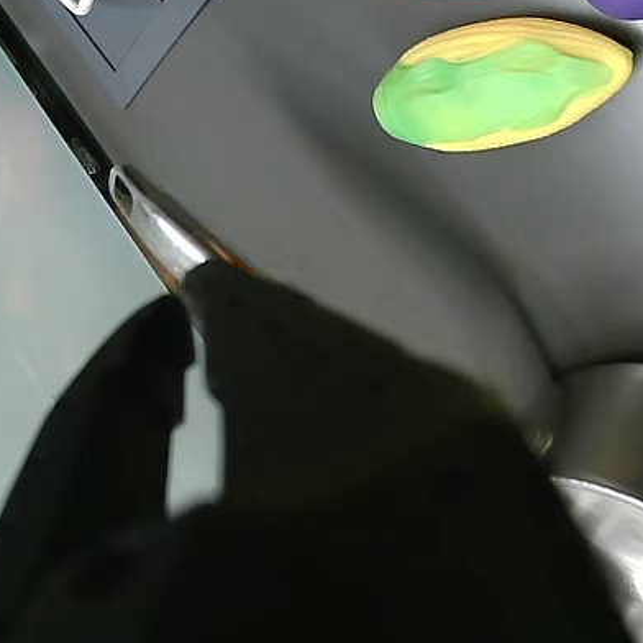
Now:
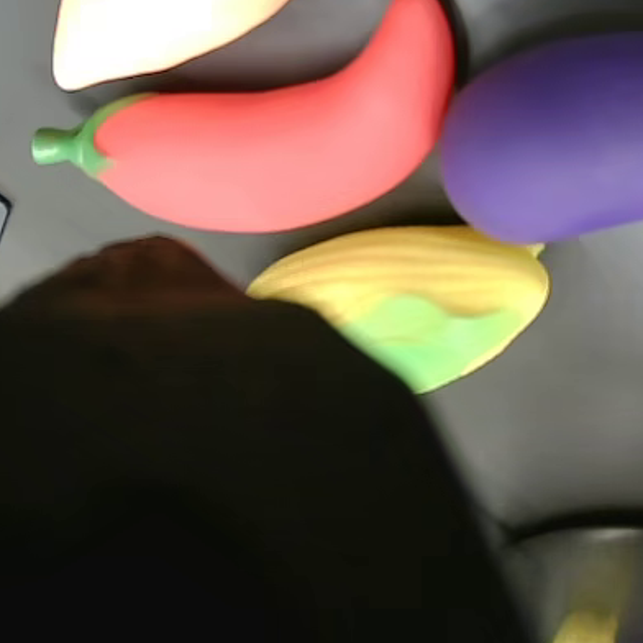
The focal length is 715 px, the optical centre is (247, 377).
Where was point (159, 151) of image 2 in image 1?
out of view
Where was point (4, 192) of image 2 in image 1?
out of view
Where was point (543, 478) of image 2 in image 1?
[603, 307]
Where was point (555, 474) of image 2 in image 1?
[614, 304]
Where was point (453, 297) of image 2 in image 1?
[567, 49]
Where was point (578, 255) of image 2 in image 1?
out of view
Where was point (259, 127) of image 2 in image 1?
out of view
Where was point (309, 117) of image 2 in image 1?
out of view
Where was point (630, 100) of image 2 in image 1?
out of view
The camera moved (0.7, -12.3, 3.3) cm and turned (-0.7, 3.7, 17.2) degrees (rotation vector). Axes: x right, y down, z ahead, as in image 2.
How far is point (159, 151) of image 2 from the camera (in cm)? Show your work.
Same point in image 1: out of view, so can't triangulate
Depth ~ 18.5 cm
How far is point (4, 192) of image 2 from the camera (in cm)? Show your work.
Same point in image 1: out of view, so can't triangulate
Depth ~ 29.2 cm
